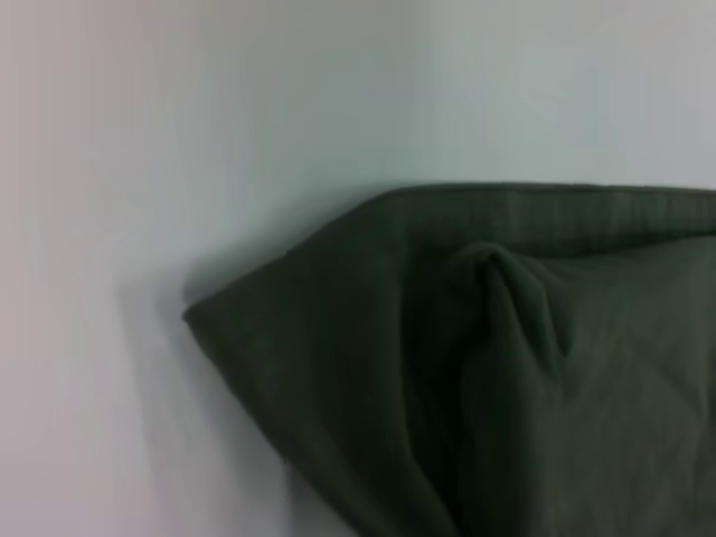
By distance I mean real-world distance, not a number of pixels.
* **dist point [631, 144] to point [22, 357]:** 277 mm
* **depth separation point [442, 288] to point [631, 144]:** 90 mm
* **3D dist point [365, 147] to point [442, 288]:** 55 mm
